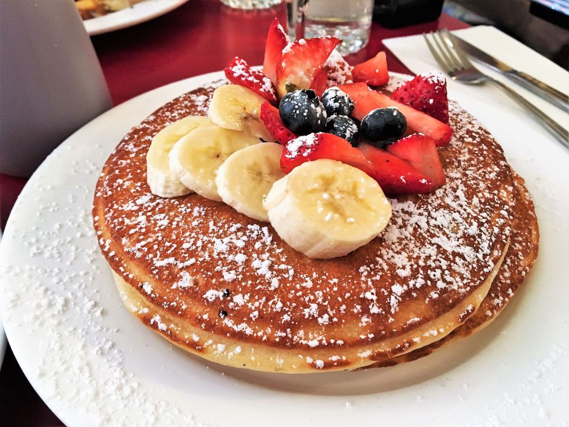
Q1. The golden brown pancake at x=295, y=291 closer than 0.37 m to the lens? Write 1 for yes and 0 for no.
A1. 1

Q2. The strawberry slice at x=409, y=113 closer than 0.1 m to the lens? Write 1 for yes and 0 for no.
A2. 0

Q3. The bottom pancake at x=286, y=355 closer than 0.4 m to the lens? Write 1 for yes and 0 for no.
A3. 1

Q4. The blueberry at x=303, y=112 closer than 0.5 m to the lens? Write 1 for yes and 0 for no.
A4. 1

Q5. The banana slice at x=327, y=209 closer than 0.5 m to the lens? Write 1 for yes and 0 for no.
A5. 1

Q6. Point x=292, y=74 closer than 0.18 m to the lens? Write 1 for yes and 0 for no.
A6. 0

